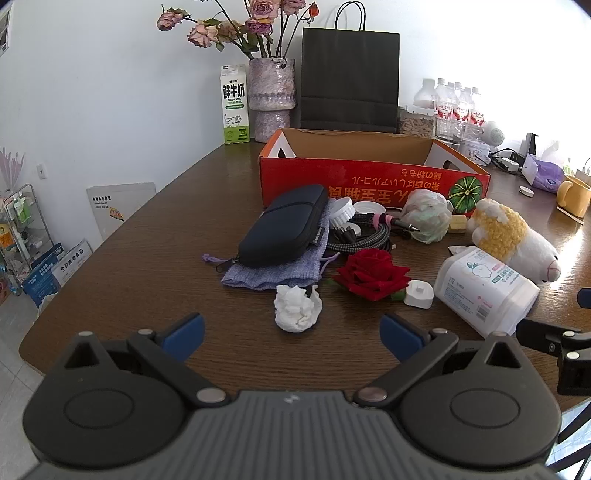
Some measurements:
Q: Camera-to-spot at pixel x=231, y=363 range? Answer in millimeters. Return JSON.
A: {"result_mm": 180}
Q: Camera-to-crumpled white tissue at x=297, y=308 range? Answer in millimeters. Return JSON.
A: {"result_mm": 198}
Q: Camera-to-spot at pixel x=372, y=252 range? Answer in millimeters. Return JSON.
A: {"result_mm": 230}
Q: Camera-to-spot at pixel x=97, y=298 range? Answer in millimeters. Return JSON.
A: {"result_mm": 229}
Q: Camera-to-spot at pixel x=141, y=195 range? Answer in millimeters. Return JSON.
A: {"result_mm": 998}
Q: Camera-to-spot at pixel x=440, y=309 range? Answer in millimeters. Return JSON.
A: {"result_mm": 213}
